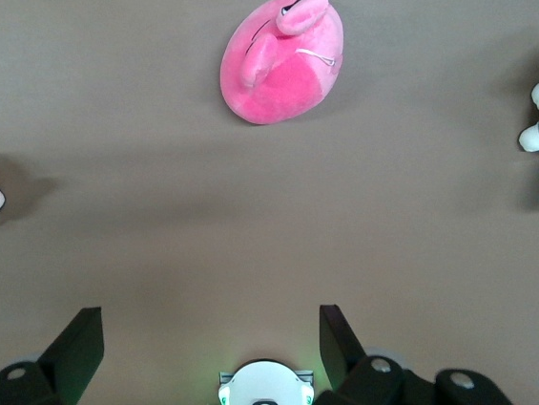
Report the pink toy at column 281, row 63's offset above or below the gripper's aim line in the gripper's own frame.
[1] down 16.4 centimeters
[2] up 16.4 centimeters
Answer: 2
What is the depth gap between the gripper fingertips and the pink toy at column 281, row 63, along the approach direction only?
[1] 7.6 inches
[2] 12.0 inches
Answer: 2
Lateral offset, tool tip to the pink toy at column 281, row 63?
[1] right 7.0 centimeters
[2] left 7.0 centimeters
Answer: 1
